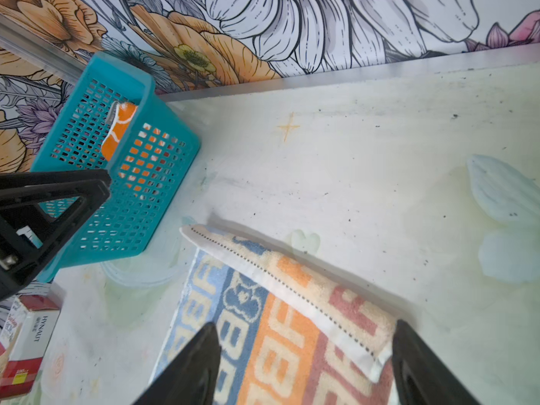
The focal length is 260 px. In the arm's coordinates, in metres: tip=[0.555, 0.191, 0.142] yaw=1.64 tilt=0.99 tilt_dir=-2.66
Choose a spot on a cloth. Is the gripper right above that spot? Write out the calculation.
Cloth: at (298, 329)
Where the gripper would land: (390, 320)
Error right in the image ≈ -0.082 m
Error up in the image ≈ -0.007 m
Image right, in the arm's axes = (cos(yaw), sin(yaw)) = (cos(1.64), sin(1.64)) = (-0.069, 0.998)
Image up, in the arm's axes = (-sin(yaw), cos(yaw)) = (-0.998, -0.069)
Move = error right × image right + error up × image up = -0.082 × (-0.069, 0.998) + (-0.007) × (-0.998, -0.069) = (0.013, -0.081) m
New position = tip + move = (0.555, 0.191) + (0.013, -0.081) = (0.568, 0.110) m
Length of the move = √(0.013² + (-0.081)²) = 0.082 m
Lined up (within 0.02 m)? 0.082 ≥ 0.02, so no
